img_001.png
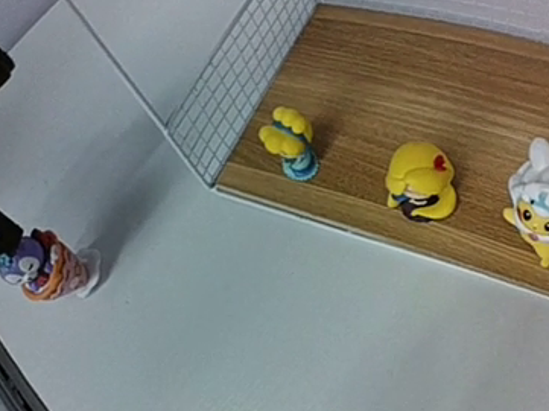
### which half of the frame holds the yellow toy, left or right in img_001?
right

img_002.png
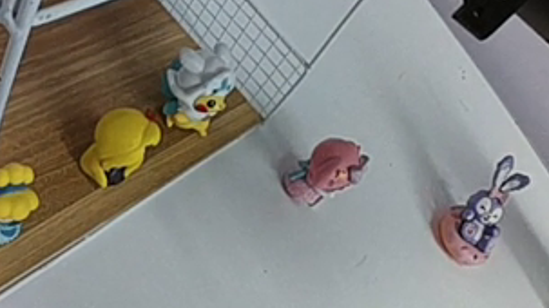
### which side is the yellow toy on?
left

